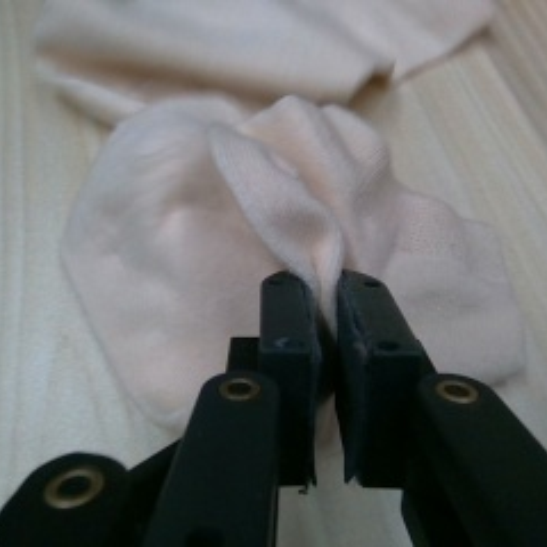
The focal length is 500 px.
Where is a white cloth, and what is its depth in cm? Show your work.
Pixel: (128, 51)
Endpoints: (39, 62), (427, 62)
Span in pixels = 427 - 39 = 388 px
Real span: about 13.2 cm
Depth = focal length * real span / span in pixels = 500 * 13.2 / 388 = 17.0 cm
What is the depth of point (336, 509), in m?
0.110
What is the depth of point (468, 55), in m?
0.176
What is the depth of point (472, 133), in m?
0.160
